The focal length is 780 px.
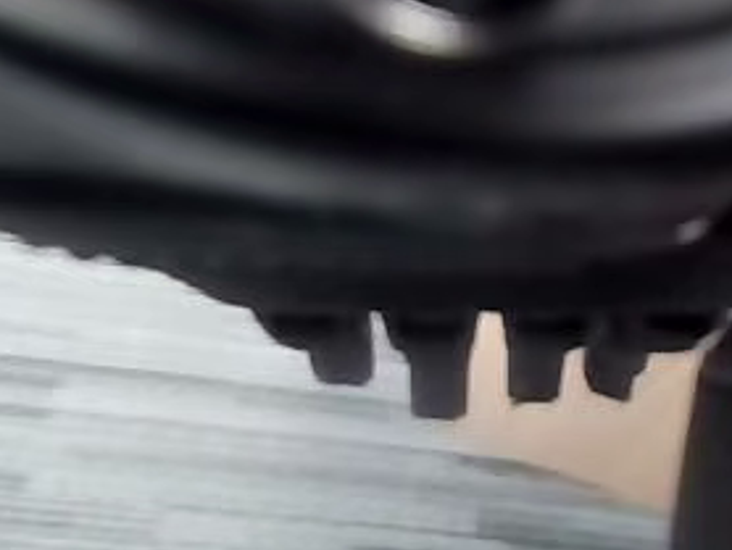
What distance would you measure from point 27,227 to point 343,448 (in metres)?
0.547

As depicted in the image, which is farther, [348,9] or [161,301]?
[161,301]

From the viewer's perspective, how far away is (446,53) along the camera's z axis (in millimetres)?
45

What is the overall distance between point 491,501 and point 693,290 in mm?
550

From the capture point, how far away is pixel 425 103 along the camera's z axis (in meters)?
0.046

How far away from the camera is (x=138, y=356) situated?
63.5 cm

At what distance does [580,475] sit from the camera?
56.8 centimetres

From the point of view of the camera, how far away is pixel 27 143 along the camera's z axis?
0.060m

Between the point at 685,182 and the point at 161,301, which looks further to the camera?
the point at 161,301

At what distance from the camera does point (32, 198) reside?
0.195 ft

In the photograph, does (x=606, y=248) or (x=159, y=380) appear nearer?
(x=606, y=248)

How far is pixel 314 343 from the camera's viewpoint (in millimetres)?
106

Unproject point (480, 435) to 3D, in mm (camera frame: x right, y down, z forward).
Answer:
(85, 122, 583)

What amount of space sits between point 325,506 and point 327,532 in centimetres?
2.0

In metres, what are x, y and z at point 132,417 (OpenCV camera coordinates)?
(-0.169, 0.108, 0.610)

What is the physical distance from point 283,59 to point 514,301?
26mm

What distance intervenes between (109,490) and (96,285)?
0.167m

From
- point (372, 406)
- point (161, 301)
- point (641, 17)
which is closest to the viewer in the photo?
point (641, 17)

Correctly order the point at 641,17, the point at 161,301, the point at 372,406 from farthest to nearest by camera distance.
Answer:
the point at 161,301 → the point at 372,406 → the point at 641,17

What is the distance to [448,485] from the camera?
57.9 centimetres

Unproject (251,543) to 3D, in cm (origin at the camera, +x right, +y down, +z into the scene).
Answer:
(-8.3, 19.2, 56.0)

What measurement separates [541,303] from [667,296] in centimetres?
1.1

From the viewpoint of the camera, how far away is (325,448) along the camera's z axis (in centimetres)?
59.5
